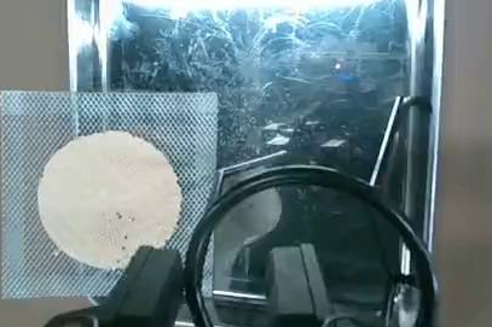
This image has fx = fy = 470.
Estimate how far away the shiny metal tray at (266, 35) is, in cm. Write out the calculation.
Actual size ~ 20.4 cm
Edge pixels: (68, 28), (443, 42)
Size in the image = sqrt((443 - 68)**2 + (42 - 28)**2) = 375 px
Distance = focal length * actual size / size in the image = 470 * 20.4 / 375 = 25.6 cm
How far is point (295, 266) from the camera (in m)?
0.128
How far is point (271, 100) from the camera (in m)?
0.269
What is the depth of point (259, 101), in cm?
27.1
